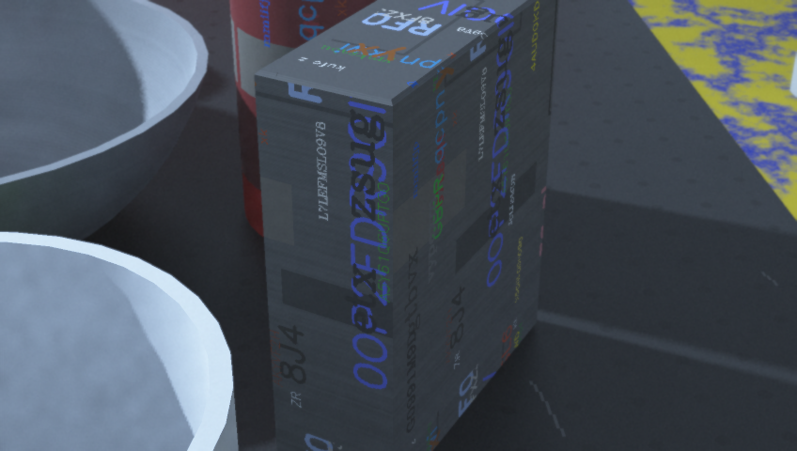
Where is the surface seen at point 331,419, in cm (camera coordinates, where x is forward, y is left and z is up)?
(25.3, 1.4, -4.0)

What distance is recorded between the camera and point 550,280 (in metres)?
0.331

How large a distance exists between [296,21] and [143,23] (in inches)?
3.49

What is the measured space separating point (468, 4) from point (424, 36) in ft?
0.067

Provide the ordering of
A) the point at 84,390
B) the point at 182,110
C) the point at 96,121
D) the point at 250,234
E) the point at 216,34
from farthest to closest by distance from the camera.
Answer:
1. the point at 216,34
2. the point at 96,121
3. the point at 250,234
4. the point at 182,110
5. the point at 84,390

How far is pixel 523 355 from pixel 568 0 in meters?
0.261

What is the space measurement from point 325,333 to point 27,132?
187 mm

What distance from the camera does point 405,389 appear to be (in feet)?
0.808

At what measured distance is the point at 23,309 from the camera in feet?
0.639

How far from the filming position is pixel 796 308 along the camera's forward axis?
1.046 ft

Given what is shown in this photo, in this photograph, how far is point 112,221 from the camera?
358 mm

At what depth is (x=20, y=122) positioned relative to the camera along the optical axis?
392 mm

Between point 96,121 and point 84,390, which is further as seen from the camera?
point 96,121

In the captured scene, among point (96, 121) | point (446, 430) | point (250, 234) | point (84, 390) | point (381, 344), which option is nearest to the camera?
point (84, 390)

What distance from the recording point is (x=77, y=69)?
39.2 centimetres

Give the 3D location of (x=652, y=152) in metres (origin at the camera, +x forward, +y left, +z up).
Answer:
(0.398, -0.082, 0.024)

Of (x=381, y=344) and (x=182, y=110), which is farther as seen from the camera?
(x=182, y=110)

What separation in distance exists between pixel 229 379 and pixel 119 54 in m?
0.247

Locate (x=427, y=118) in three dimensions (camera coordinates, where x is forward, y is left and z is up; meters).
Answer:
(0.224, -0.005, 0.019)

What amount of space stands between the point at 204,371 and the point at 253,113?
171mm

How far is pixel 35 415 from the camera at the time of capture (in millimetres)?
206

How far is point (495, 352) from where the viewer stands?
290 mm

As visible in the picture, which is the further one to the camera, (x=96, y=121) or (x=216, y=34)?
(x=216, y=34)
